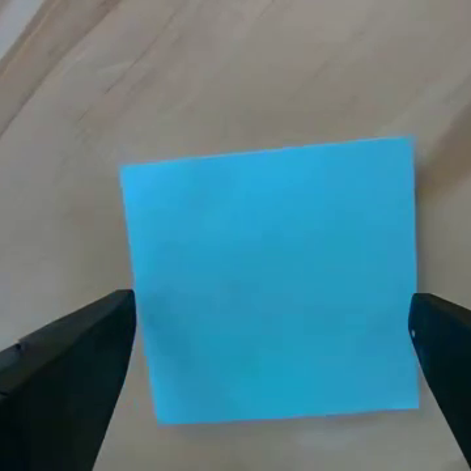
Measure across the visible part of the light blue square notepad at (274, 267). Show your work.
Physical span ≈ 7.5 cm
Edge pixels: (265, 151), (286, 417)
Apparent span = √((286 − 265)² + (417 − 151)²) = 267 px
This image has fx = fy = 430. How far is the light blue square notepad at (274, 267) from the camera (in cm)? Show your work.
Distance = focal length × physical span / apparent span = 430 × 7.5 / 267 = 12.1 cm
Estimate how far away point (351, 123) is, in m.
0.114
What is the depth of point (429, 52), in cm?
11.0
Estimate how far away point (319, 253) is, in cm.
11.3
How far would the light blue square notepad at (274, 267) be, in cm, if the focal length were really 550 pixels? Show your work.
Distance = focal length × physical span / apparent span = 550 × 7.5 / 267 = 15.4 cm
